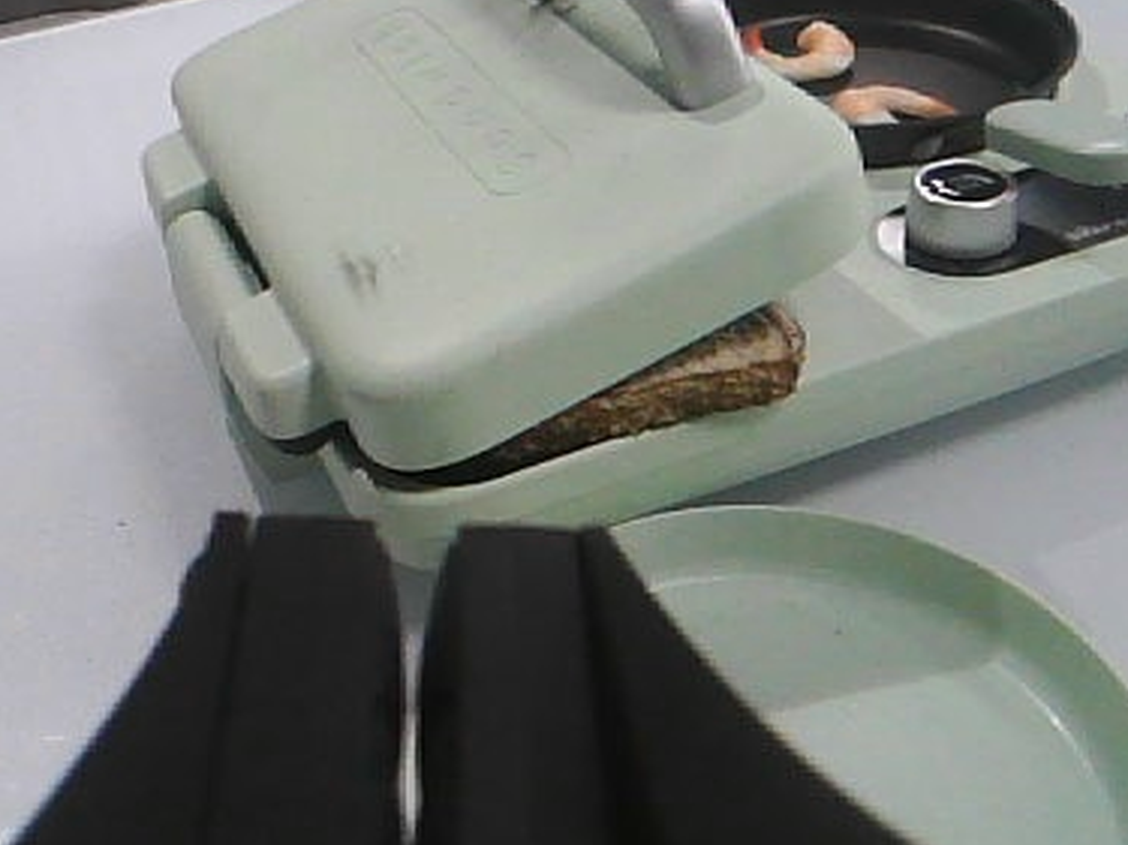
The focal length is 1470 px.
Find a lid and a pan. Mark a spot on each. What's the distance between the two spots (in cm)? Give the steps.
Lid: pixel (500, 181), depth ≈ 44.0 cm
Pan: pixel (955, 31), depth ≈ 61.9 cm
Difference across the image ≈ 21.2 cm
Depth difference = 61.9 - 44.0 = 17.9 cm
Distance = sqrt(difference across the image^2 + depth difference^2) = sqrt(21.2^2 + 17.9^2) = 27.7 cm
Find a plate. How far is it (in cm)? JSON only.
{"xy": [894, 660], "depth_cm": 40.7}
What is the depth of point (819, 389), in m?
0.434
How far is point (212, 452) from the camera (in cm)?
52.6
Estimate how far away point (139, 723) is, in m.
0.086
